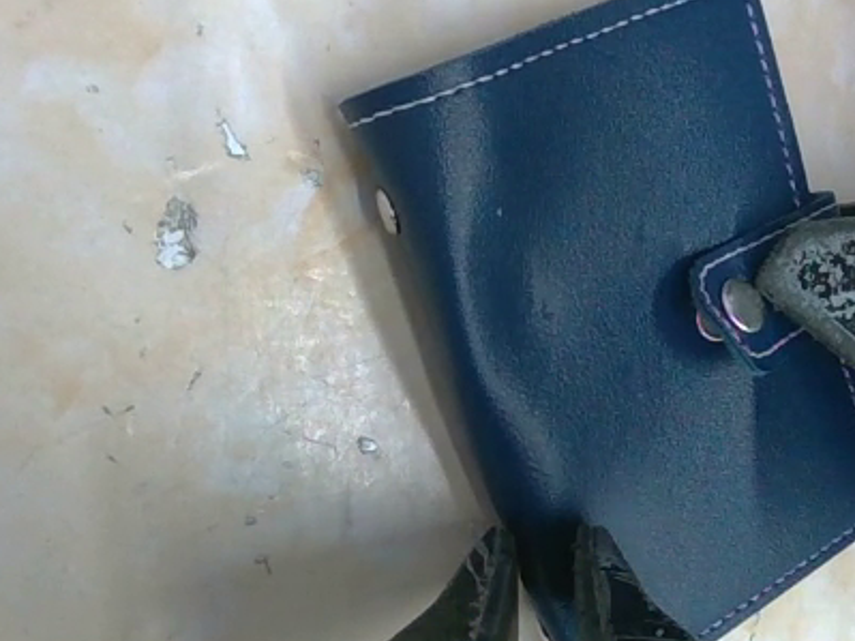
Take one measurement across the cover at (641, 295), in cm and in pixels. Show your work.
True size: about 10.4 cm
Endpoints: (540, 26), (759, 610)
Size in pixels = sqrt((759 - 540)^2 + (610 - 26)^2) = 624 px
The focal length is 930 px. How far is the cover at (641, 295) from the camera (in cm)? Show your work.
Depth = focal length * true size / size in pixels = 930 * 10.4 / 624 = 15.5 cm
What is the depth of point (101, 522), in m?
0.12
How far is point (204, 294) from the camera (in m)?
0.12
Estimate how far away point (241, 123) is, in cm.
12.5
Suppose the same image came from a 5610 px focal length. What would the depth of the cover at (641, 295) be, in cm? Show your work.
Depth = focal length * true size / size in pixels = 5610 * 10.4 / 624 = 93.5 cm
